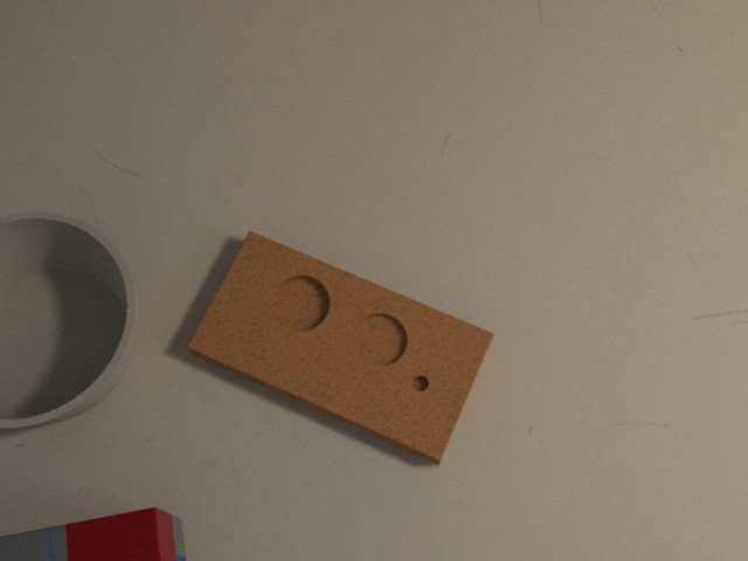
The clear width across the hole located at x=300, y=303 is 2.8 cm.
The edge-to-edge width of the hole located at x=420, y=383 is 0.8 cm.
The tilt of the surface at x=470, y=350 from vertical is 90°.
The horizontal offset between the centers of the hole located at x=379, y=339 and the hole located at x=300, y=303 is 4.2 cm.
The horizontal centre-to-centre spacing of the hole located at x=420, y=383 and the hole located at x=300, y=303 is 6.9 cm.
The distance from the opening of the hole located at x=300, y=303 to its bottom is 0.5 cm.
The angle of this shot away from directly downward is 20°.
